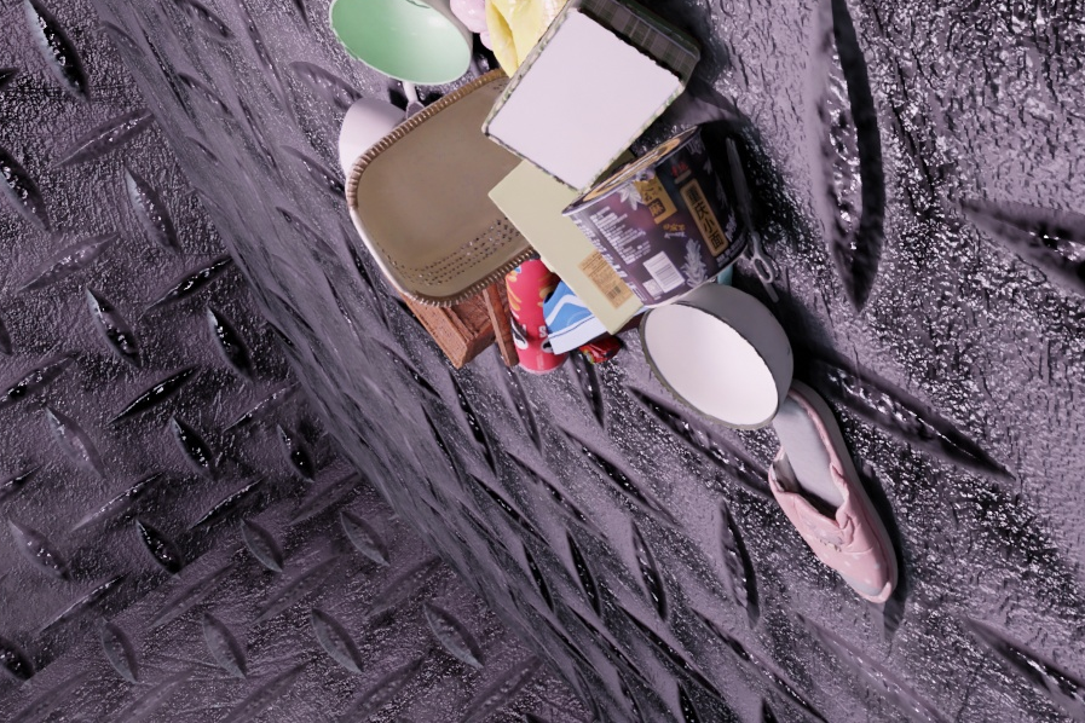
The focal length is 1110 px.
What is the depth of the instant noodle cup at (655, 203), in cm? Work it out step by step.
Edges: (582, 232), (725, 133)
Physical size across the line of sight ≈ 14.7 cm
Size in pixels = √((725 − 582)² + (232 − 133)²) = 174 px
Distance from the camera = focal length × physical size / size in pixels = 1110 × 14.7 / 174 = 93.8 cm
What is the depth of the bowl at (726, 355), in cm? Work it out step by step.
Edges: (644, 354), (793, 354)
Physical size across the line of sight ≈ 13.9 cm
Size in pixels = 793 − 644 = 149 px
Distance from the camera = focal length × physical size / size in pixels = 1110 × 13.9 / 149 = 103.6 cm
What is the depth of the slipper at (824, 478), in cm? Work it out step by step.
Edges: (786, 396), (881, 604)
Physical size across the line of sight ≈ 22.7 cm
Size in pixels = √((881 − 786)² + (604 − 396)²) = 229 px
Distance from the camera = focal length × physical size / size in pixels = 1110 × 22.7 / 229 = 110.0 cm
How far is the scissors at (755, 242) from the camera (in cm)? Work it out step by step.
Edges: (725, 139), (778, 301)
Physical size across the line of sight ≈ 14.7 cm
Size in pixels = √((778 − 725)² + (301 − 139)²) = 170 px
Distance from the camera = focal length × physical size / size in pixels = 1110 × 14.7 / 170 = 96.0 cm
